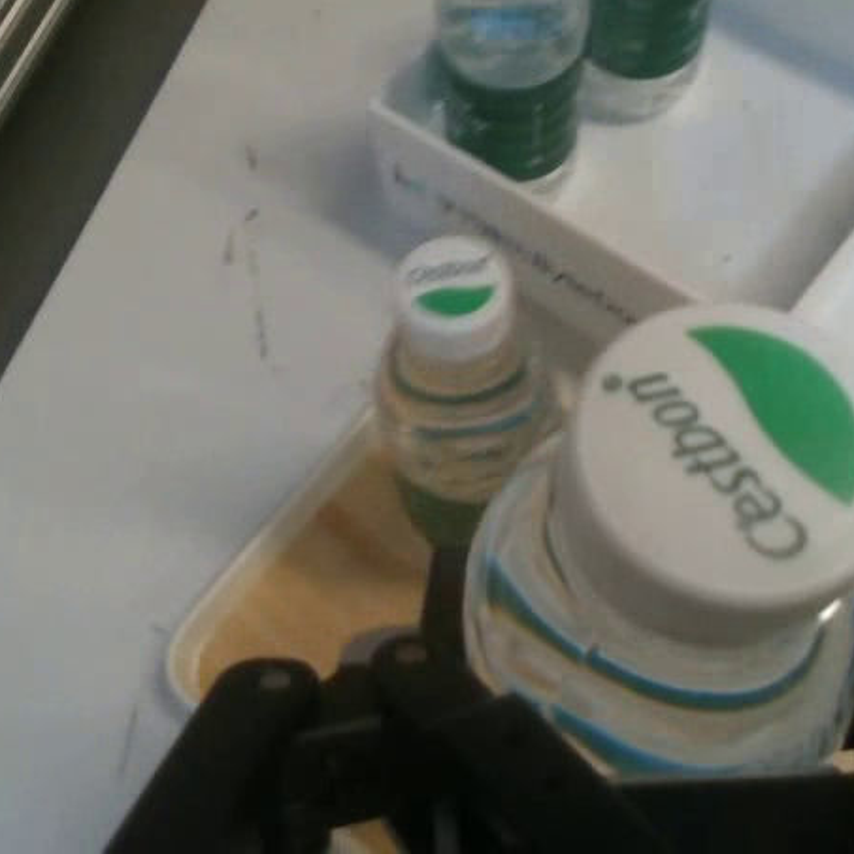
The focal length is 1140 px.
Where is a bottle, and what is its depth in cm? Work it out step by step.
Pixel: (509, 4)
Opposite edges: (443, 69), (581, 69)
Span in the image = 581 − 443 = 138 px
Actual span ≈ 5.6 cm
Distance from the camera = focal length × actual span ÷ span in the image = 1140 × 5.6 ÷ 138 = 46.3 cm
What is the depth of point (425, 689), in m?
0.124
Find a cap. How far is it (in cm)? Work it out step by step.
Pixel: (455, 289)
Opposite edges: (455, 236), (455, 361)
Span in the image = 361 − 236 = 125 px
Actual span ≈ 3.5 cm
Distance from the camera = focal length × actual span ÷ span in the image = 1140 × 3.5 ÷ 125 = 31.9 cm
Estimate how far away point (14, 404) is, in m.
0.525
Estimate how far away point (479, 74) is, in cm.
45.3
